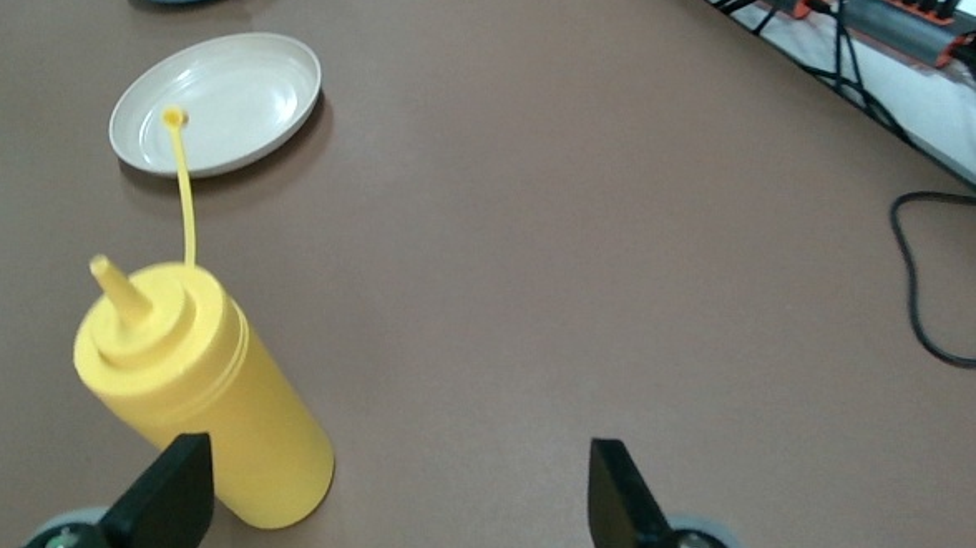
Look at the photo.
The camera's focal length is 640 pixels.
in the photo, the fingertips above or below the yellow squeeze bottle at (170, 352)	Below.
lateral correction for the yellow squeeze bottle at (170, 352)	Left.
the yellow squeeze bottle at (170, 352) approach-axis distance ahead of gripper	7.7 cm.
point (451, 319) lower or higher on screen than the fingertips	Higher.
